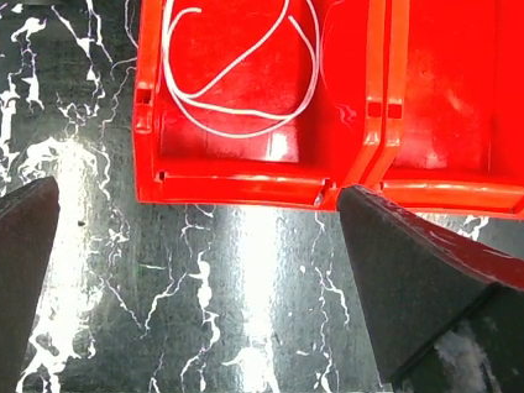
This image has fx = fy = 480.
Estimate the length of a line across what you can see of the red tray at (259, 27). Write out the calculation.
True size ≈ 11.8 cm
Edge pixels: (141, 20), (384, 35)
Apparent size = √((384 − 141)² + (35 − 20)²) = 243 px
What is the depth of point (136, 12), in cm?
30.5
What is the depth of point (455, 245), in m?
0.097
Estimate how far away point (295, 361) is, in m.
0.309
